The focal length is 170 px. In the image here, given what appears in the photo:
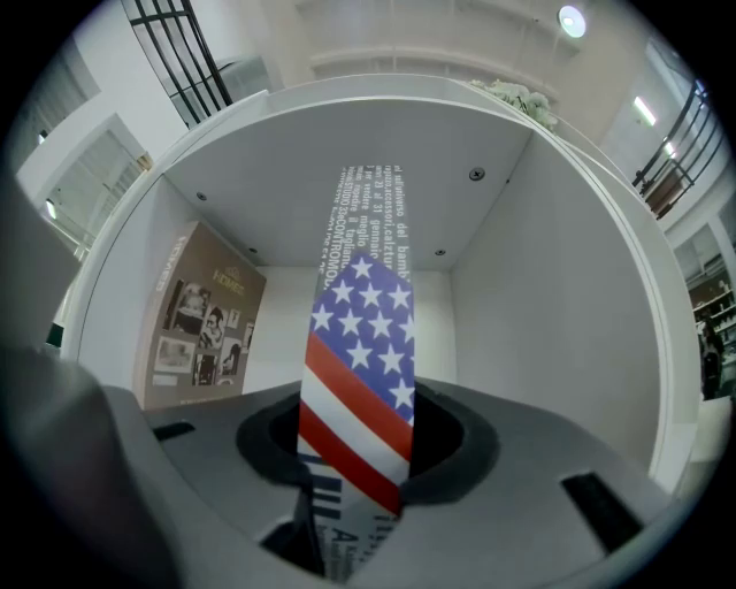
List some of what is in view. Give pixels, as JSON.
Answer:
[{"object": "brown book marked HOMES", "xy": [201, 318]}]

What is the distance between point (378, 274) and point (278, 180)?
0.16 meters

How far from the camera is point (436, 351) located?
246 mm

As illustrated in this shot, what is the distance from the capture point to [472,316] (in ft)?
0.68

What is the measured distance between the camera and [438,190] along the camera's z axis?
0.494 ft

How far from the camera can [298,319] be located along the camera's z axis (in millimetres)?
271

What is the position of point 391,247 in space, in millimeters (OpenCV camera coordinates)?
(11, -20, 75)

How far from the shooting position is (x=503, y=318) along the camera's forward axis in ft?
0.47

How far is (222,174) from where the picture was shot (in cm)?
13.1

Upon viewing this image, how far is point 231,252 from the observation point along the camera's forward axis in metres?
0.22

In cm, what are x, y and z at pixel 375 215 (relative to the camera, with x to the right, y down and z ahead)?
(0.4, -3.9, 8.3)

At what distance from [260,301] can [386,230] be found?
0.29 metres

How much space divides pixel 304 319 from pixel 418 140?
0.886 ft

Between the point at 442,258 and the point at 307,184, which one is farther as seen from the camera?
the point at 442,258

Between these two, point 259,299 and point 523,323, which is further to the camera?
point 259,299

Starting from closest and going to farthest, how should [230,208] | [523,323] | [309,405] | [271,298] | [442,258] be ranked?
[309,405], [523,323], [230,208], [442,258], [271,298]

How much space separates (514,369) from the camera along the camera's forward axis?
0.389 ft

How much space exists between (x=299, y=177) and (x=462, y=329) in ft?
0.91
